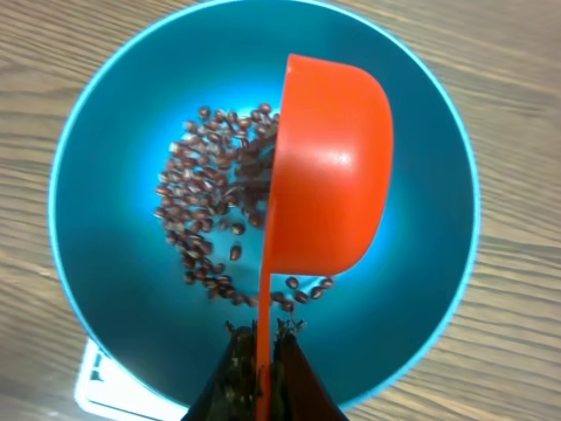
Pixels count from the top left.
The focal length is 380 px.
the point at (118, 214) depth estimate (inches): 7.0
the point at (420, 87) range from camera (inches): 6.1
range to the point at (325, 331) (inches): 7.4
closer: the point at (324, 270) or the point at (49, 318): point at (324, 270)
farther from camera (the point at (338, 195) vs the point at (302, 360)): point at (338, 195)
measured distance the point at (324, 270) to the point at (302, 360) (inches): 1.5
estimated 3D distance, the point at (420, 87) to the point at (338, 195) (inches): 3.4
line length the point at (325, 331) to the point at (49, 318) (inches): 6.9
